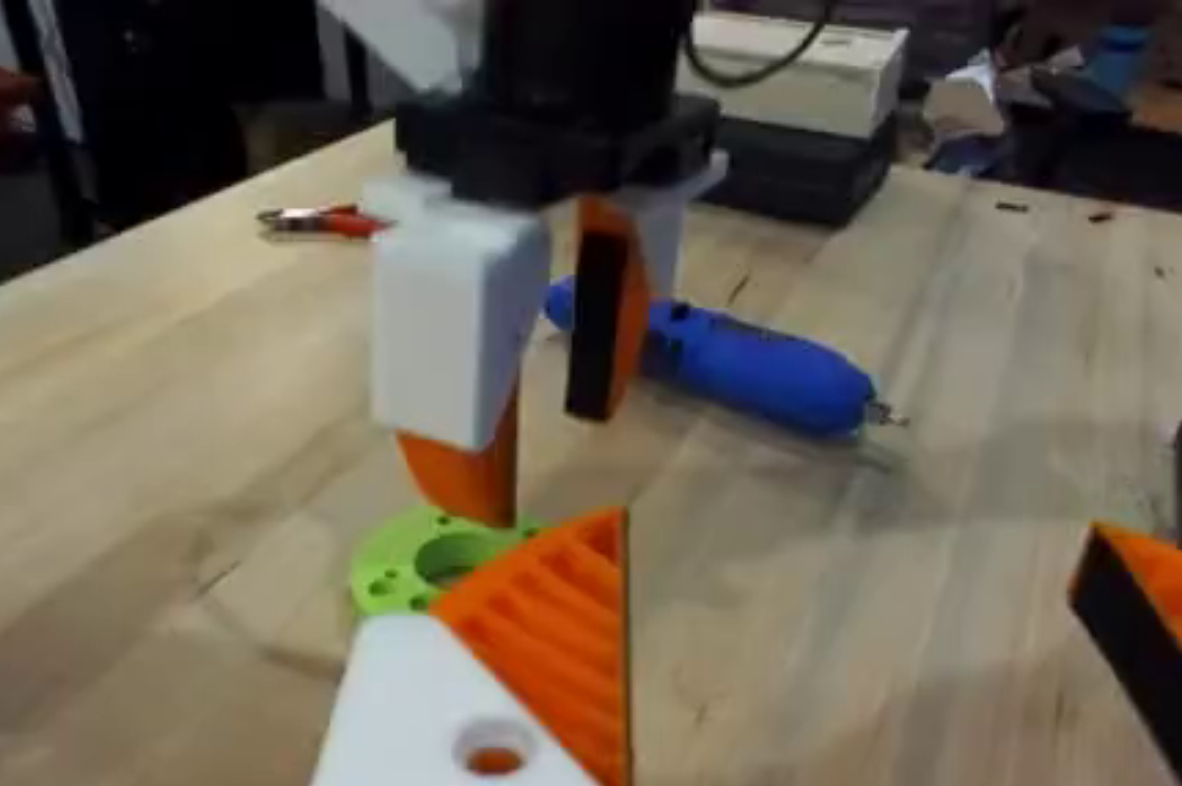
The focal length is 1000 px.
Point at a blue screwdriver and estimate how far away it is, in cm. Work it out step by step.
Position in the image: (765, 372)
Edges: (762, 416), (788, 337)
Apparent size = √((788 − 762)² + (416 − 337)²) = 83 px
True size ≈ 4.3 cm
Distance from the camera = focal length × true size ÷ apparent size = 1000 × 4.3 ÷ 83 = 51.8 cm
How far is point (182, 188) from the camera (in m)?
2.52
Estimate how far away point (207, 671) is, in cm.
38.3
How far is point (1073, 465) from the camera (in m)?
0.53
